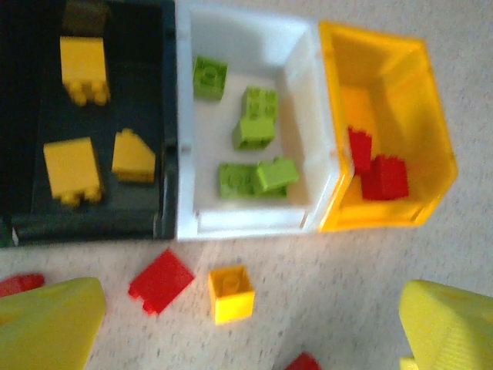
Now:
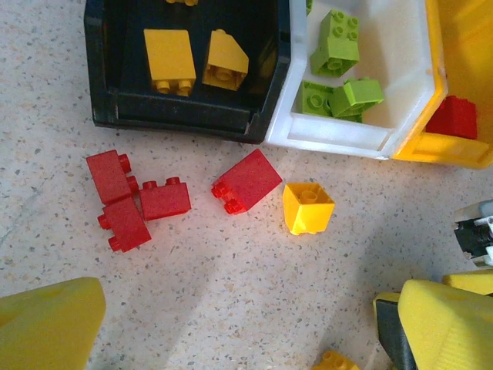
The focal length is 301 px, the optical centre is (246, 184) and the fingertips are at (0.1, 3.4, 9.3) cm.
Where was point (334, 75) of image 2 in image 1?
[257, 148]
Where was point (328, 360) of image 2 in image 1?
out of view
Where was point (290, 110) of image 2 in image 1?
[192, 209]
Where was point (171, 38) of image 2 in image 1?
[72, 149]
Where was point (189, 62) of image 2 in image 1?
[92, 171]
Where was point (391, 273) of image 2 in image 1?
[332, 344]
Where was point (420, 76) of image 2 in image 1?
[325, 158]
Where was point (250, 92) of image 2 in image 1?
[160, 187]
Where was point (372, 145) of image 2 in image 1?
[292, 224]
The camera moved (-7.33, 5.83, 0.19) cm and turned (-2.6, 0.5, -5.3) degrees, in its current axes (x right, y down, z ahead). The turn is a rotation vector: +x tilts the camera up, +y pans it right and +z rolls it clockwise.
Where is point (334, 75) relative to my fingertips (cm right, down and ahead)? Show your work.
In image 1: (257, 148)
Lens distortion: small
Without the rotation = (257, 148) rotated by (2.6, -0.5, 5.3) degrees = (258, 135)
Shift in x = 258 - 334 = -76 px
Pixels from centre = 258 - 246 = 12 px
Depth = (focal length * move right - pixels from centre * move ahead) / shift = (301 * (-7.33) - 12 * 0.19) / (-76) = (-2206.33 - 2.28) / (-76) = -2208.61 / (-76) = 29.1 cm
Right of the camera = (x - centre x) * depth / focal length = (334 - 246) * 29.1 / 301 = 8.5 cm
Down from the camera = (y - centre y) * depth / focal length = (75 - 184) * 29.1 / 301 = -10.5 cm
From the fingertips = (right, down, depth) - fingertips = (8.5, -10.5, 29.1) - (0.1, 3.4, 9.3) = (8.4, -13.9, 19.8) cm
Would closing now pinch that exact spot? no
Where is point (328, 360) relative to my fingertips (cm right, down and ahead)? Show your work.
In image 1: out of view, so can't triangulate
Depth by eye ~ 23.7 cm
Right of the camera = (x - centre x) * depth / focal length = (328 - 246) * 23.7 / 301 = 6.5 cm
Down from the camera = (y - centre y) * depth / focal length = (360 - 184) * 23.7 / 301 = 13.9 cm
From the fingertips = (right, down, depth) - fingertips = (6.5, 13.9, 23.7) - (0.1, 3.4, 9.3) = (6.4, 10.5, 14.4) cm
Would closing now pinch that exact spot? no
